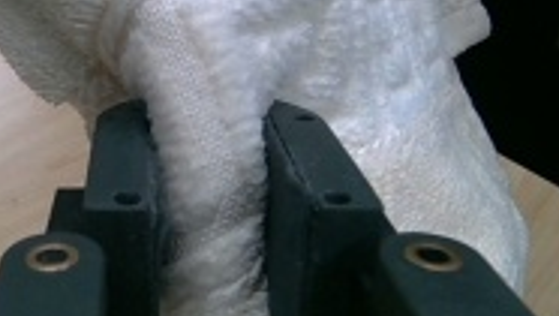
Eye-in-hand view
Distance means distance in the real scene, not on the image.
distance from point (40, 28) to point (226, 299) is roughly 6 cm
Relative to the camera, point (265, 227) sits at a depth of 10 cm.
The image puts point (226, 299) at a depth of 9 cm.
Point (166, 275) lies at roughly 9 cm from the camera.
Along the camera's viewing axis, point (163, 148) is 9 cm out.
The distance between the camera and point (305, 245) comes out to 8 cm.
Measured from the camera, point (40, 28) is 11 cm away.
